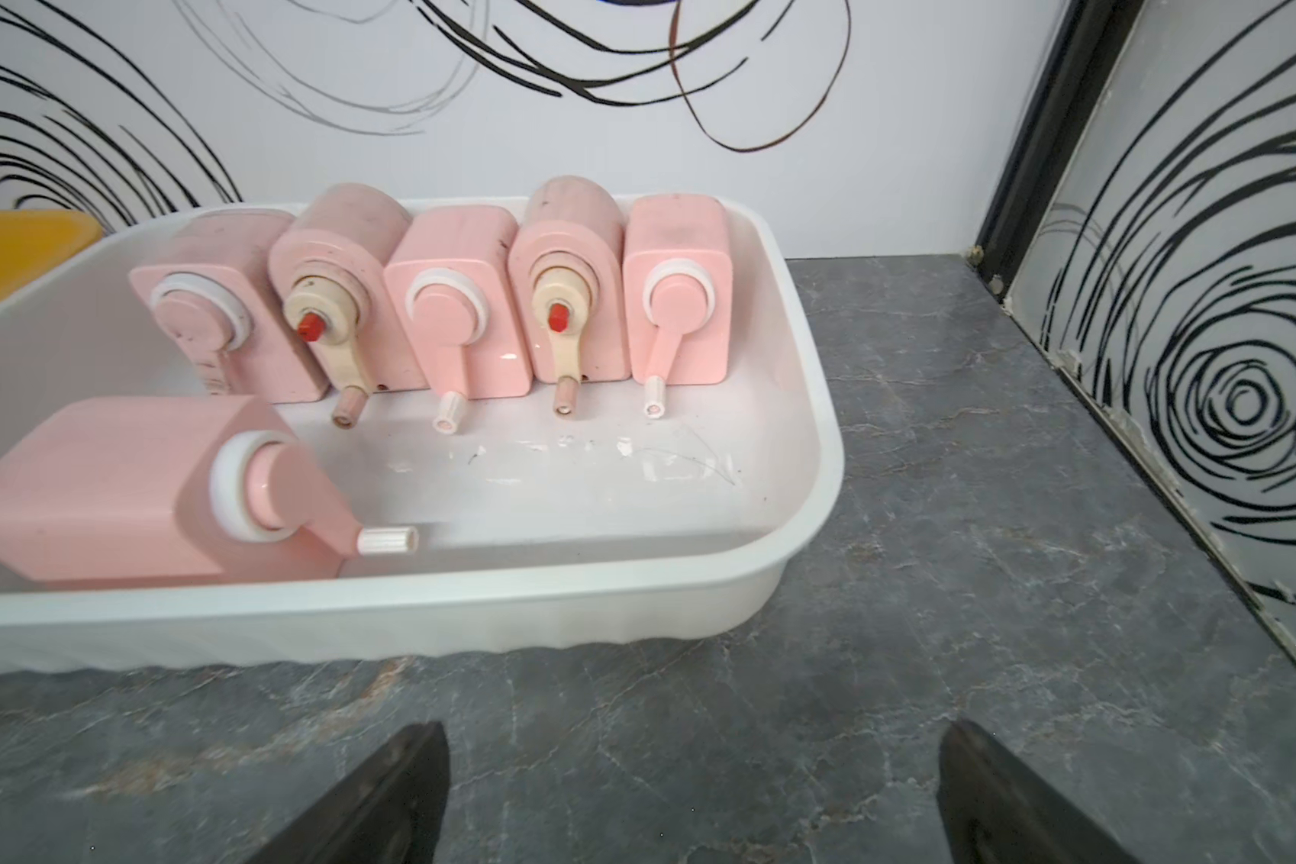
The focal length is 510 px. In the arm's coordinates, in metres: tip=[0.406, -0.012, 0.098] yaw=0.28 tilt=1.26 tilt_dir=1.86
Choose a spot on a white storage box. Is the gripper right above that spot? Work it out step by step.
White storage box: pixel (611, 526)
Where the gripper would land: (699, 854)
Offset right in the image: about -0.039 m
Offset up in the image: about 0.113 m
Image right, in the arm's axes = (cos(yaw), sin(yaw)) = (cos(0.28), sin(0.28)) = (0.961, 0.276)
Image up, in the arm's axes = (-sin(yaw), cos(yaw)) = (-0.276, 0.961)
Move = offset right * image right + offset up * image up = -0.039 * (0.961, 0.276) + 0.113 * (-0.276, 0.961) = (-0.069, 0.098) m
Target = tip + move = (0.406, -0.012) + (-0.069, 0.098) = (0.337, 0.086) m
Distance to move = sqrt((-0.069)^2 + 0.098^2) = 0.120 m
Lined up (within 0.02 m)? 0.120 >= 0.02, so no
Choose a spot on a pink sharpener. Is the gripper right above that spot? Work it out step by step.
Pink sharpener: pixel (449, 262)
Where the gripper would land: (699, 854)
Offset right in the image: about -0.113 m
Offset up in the image: about 0.194 m
Image right, in the arm's axes = (cos(yaw), sin(yaw)) = (cos(0.28), sin(0.28)) = (0.961, 0.276)
Image up, in the arm's axes = (-sin(yaw), cos(yaw)) = (-0.276, 0.961)
Move = offset right * image right + offset up * image up = -0.113 * (0.961, 0.276) + 0.194 * (-0.276, 0.961) = (-0.162, 0.155) m
Target = tip + move = (0.406, -0.012) + (-0.162, 0.155) = (0.244, 0.143) m
Distance to move = sqrt((-0.162)^2 + 0.155^2) = 0.224 m
Lined up (within 0.02 m)? 0.224 >= 0.02, so no
